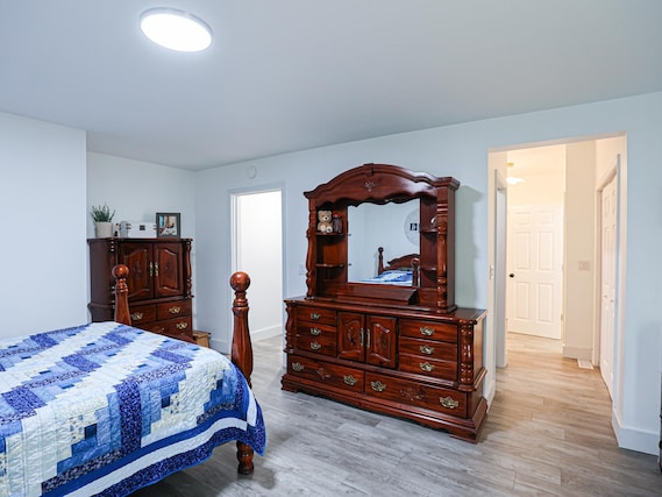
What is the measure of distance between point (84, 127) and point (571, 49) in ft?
11.8

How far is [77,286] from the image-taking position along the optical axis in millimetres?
3242

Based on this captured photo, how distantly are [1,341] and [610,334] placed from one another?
4.95 m

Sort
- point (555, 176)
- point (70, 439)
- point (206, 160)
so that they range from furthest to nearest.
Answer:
point (555, 176), point (206, 160), point (70, 439)

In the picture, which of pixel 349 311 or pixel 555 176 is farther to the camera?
pixel 555 176

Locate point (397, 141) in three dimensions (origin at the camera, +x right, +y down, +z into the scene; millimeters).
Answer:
(617, -998, 3445)

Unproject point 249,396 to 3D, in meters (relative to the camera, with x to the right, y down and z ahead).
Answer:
(-0.47, 0.86, 2.13)

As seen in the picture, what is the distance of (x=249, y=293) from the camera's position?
5.37 metres

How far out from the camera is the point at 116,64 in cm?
206

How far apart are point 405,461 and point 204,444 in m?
1.29

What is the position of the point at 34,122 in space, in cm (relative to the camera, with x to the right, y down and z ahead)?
(-241, -102, 296)

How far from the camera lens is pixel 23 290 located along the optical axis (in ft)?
9.60

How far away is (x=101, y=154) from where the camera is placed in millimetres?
4108

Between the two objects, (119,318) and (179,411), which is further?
(119,318)

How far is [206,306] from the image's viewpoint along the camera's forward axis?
5.05m

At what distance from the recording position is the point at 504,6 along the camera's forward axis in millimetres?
1568

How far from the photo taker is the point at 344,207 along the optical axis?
11.7ft

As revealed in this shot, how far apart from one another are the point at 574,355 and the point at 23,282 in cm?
572

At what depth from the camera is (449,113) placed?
2884 millimetres

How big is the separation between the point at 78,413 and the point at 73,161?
2.56 m

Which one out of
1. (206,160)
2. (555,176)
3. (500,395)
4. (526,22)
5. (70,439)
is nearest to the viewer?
(70,439)

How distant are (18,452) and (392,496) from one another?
5.81ft

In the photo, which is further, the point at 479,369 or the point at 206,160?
the point at 206,160
